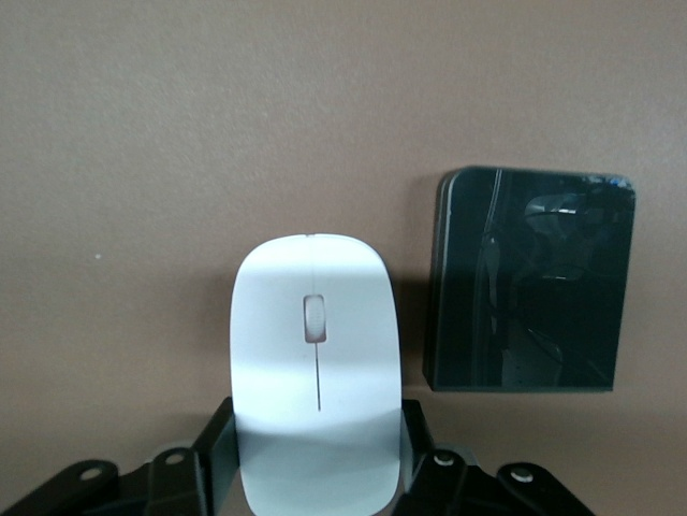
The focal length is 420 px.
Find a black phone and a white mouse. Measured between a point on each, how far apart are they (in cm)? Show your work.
Black phone: at (526, 280), depth ~ 15.0 cm
White mouse: at (317, 355), depth ~ 13.7 cm
Difference in the image plane ~ 7.9 cm
Depth difference = 15.0 - 13.7 = 1.3 cm
Straight-line distance = sqrt(difference in the image plane**2 + depth difference**2) = sqrt(7.9**2 + 1.3**2) = 8.0 cm
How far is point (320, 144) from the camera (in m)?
0.15
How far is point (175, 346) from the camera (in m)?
0.16
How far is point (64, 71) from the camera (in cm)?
14.0
